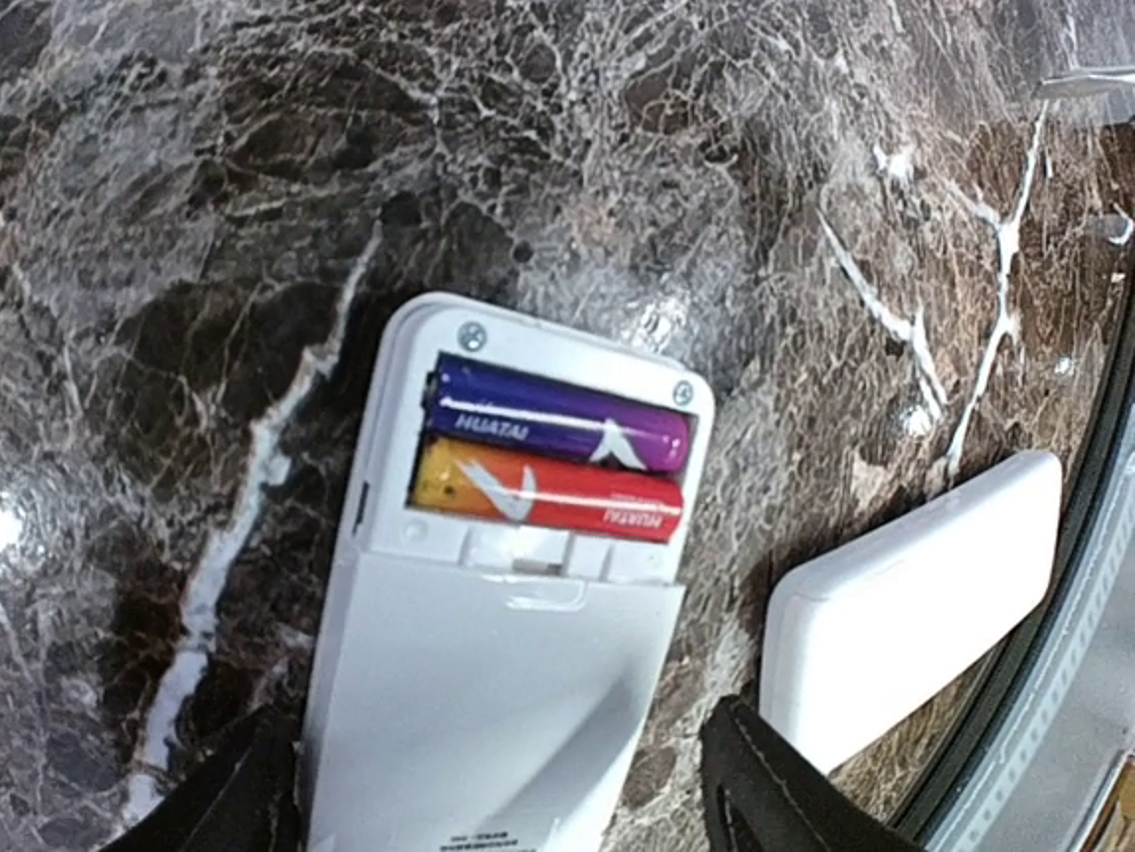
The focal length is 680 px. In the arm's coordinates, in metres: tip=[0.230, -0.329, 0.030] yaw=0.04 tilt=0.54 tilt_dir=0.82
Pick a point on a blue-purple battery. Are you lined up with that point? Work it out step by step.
Blue-purple battery: pixel (477, 402)
Where the gripper would land: (501, 739)
Error right in the image ≈ -0.003 m
Error up in the image ≈ 0.051 m
Image right, in the arm's axes = (cos(yaw), sin(yaw)) = (cos(0.04), sin(0.04)) = (0.999, 0.040)
Image up, in the arm's axes = (-sin(yaw), cos(yaw)) = (-0.040, 0.999)
Move = error right * image right + error up * image up = -0.003 * (0.999, 0.040) + 0.051 * (-0.040, 0.999) = (-0.005, 0.051) m
Target = tip + move = (0.230, -0.329) + (-0.005, 0.051) = (0.225, -0.278) m
Distance to move = sqrt((-0.005)^2 + 0.051^2) = 0.051 m
Lined up (within 0.02 m)? 0.051 >= 0.02, so no
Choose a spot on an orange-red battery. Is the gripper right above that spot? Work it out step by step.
Orange-red battery: pixel (483, 481)
Where the gripper would land: (501, 739)
Error right in the image ≈ -0.002 m
Error up in the image ≈ 0.040 m
Image right, in the arm's axes = (cos(yaw), sin(yaw)) = (cos(0.04), sin(0.04)) = (0.999, 0.040)
Image up, in the arm's axes = (-sin(yaw), cos(yaw)) = (-0.040, 0.999)
Move = error right * image right + error up * image up = -0.002 * (0.999, 0.040) + 0.040 * (-0.040, 0.999) = (-0.004, 0.040) m
Target = tip + move = (0.230, -0.329) + (-0.004, 0.040) = (0.226, -0.289) m
Distance to move = sqrt((-0.004)^2 + 0.040^2) = 0.040 m
Lined up (within 0.02 m)? 0.040 >= 0.02, so no
